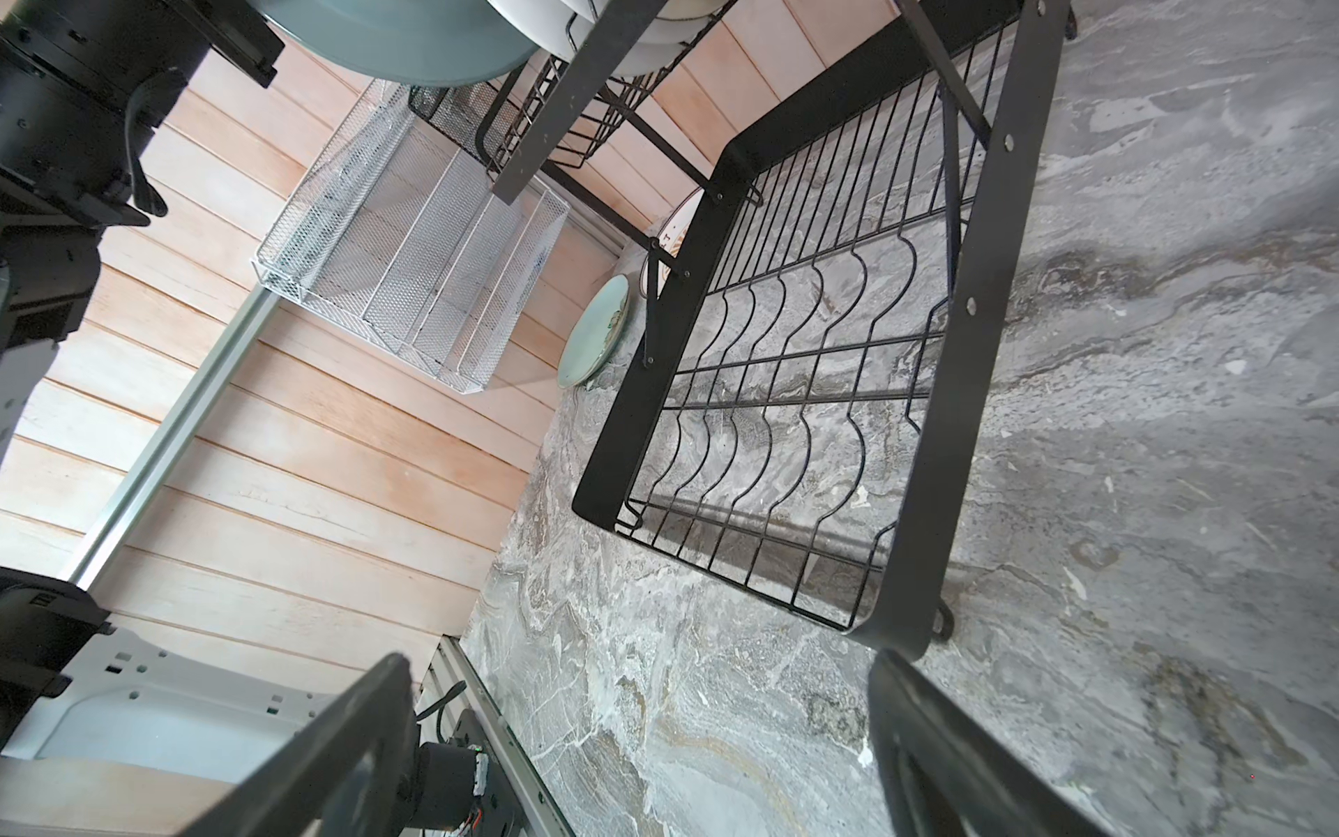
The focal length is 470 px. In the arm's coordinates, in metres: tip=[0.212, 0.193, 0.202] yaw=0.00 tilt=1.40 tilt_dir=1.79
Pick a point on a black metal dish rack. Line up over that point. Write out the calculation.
Black metal dish rack: at (788, 443)
Spot straight below the gripper: (1022, 802)
Offset right in the image: about -0.043 m
Offset up in the image: about 0.204 m
Image right, in the arm's axes = (cos(yaw), sin(yaw)) = (cos(0.00), sin(0.00)) = (1.000, 0.000)
Image up, in the arm's axes = (-sin(yaw), cos(yaw)) = (0.000, 1.000)
Move = offset right * image right + offset up * image up = -0.043 * (1.000, 0.000) + 0.204 * (0.000, 1.000) = (-0.043, 0.204) m
Target = tip + move = (0.212, 0.193) + (-0.043, 0.204) = (0.169, 0.397) m
Distance to move = sqrt((-0.043)^2 + 0.204^2) = 0.208 m
Lined up before moving (within 0.02 m)? 0.208 >= 0.02, so no
